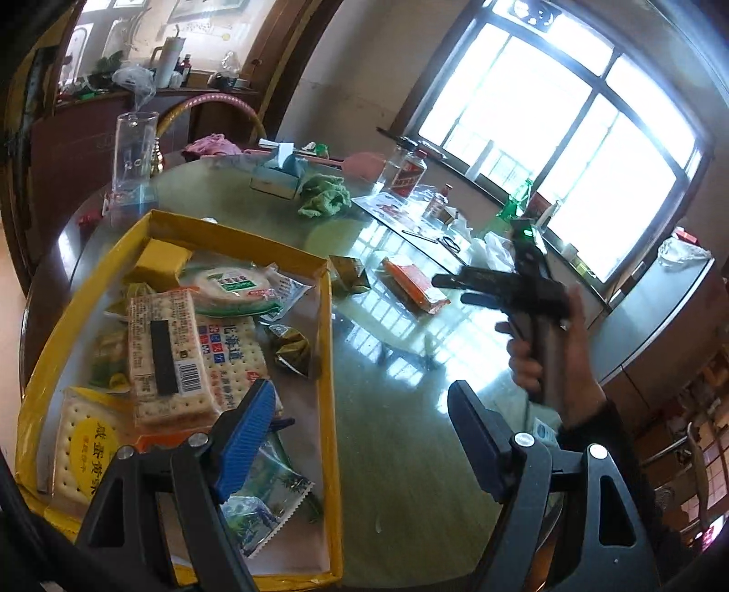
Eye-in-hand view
Along the camera's viewing axis, the green cloth at 324,196 is 49 cm out.
Measured from the camera, the yellow box at 325,360 is 24 cm away.
From where the picture was taken, the orange cracker pack at 413,285 is about 43 cm away.
From where the picture was taken, the tissue box at 278,176 is about 46 cm away.
